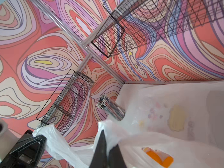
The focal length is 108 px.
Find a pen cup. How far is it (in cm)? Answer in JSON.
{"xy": [111, 109], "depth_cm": 67.3}
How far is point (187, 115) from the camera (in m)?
0.444
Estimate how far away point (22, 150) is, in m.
0.249
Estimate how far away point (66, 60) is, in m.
0.781
